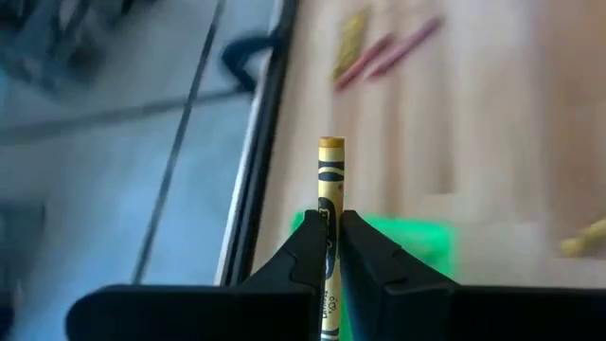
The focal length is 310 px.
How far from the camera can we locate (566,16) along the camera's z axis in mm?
253

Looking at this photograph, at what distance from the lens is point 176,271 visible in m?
1.495

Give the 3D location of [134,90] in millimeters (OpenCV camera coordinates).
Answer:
(-1331, -646, 2382)

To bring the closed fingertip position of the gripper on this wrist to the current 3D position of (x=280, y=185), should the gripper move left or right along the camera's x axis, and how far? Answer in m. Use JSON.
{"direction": "left", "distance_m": 0.035}

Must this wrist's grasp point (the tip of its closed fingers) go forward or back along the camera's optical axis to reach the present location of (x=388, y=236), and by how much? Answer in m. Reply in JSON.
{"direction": "forward", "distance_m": 0.098}

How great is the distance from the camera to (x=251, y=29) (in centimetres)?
196.2

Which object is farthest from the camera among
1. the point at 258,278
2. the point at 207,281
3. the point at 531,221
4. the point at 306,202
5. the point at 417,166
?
the point at 207,281

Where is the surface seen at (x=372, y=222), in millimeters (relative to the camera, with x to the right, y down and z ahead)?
(46, 33, 209)

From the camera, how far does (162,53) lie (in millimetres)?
2405

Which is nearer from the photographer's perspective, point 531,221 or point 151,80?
point 531,221

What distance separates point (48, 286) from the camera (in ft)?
6.370

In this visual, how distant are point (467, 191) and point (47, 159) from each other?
337.3 centimetres

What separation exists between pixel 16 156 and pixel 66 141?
0.874m

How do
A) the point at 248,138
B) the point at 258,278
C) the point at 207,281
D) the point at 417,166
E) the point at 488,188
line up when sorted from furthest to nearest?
the point at 207,281, the point at 248,138, the point at 417,166, the point at 488,188, the point at 258,278

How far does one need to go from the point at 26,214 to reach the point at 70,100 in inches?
44.92

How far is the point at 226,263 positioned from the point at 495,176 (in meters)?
0.247

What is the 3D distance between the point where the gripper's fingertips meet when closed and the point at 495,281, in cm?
16.7

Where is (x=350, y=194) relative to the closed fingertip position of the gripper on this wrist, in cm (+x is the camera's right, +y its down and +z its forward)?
(3.2, 0.1, 17.3)

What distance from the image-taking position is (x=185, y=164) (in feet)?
5.799

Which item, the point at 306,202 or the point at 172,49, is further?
the point at 172,49

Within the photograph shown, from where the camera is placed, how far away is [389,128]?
28.9cm

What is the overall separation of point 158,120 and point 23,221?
59.21 inches

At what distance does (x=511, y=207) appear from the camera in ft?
0.726

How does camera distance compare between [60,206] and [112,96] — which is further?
[112,96]

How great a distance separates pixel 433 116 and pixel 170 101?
2.129 meters

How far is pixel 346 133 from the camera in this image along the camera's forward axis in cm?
30.9

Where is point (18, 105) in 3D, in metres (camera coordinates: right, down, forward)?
(-3.267, -0.768, 3.459)
